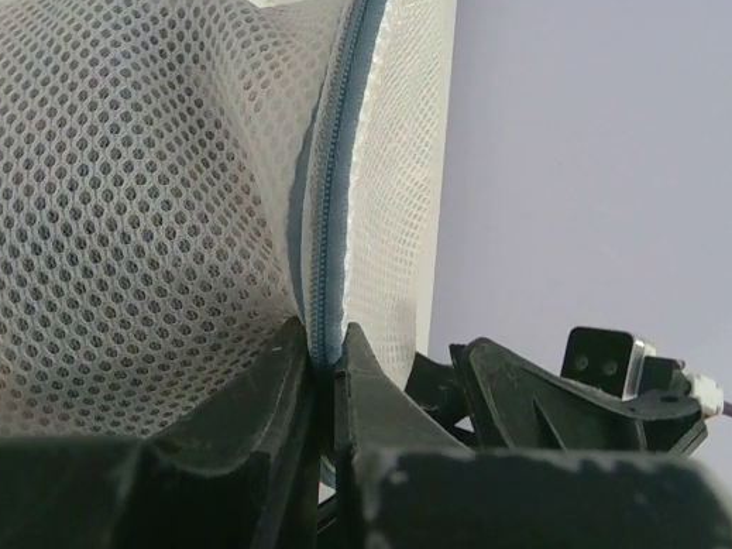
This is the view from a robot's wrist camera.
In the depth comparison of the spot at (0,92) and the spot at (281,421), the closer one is the spot at (281,421).
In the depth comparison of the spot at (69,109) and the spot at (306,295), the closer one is the spot at (306,295).
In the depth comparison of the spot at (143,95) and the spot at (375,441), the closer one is the spot at (375,441).
